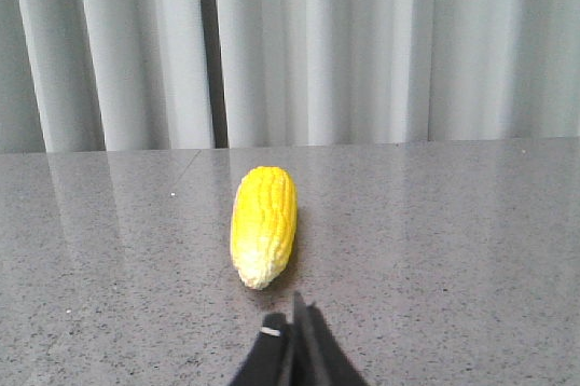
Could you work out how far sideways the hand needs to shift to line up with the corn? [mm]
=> left 20 millimeters
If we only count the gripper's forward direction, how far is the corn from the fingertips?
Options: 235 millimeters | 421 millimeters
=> 235 millimeters
